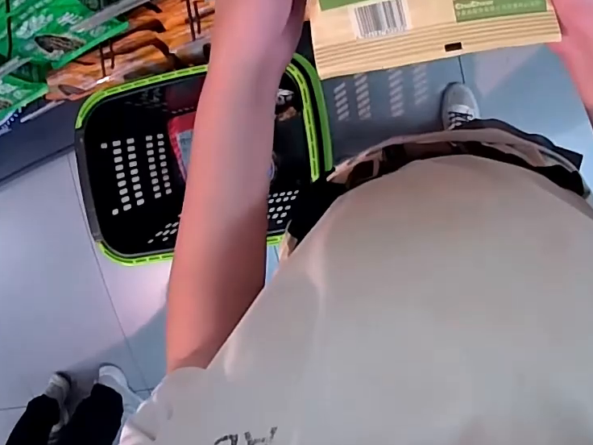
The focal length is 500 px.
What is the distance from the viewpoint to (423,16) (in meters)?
0.28

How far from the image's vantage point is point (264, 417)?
19.0 centimetres

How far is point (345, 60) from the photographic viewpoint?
29.6 cm

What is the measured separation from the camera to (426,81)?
48.75 inches

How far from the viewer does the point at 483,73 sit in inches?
47.41

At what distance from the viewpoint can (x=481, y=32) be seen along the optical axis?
0.27 meters

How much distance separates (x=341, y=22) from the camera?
0.943 ft

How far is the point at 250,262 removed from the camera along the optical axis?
1.146 ft
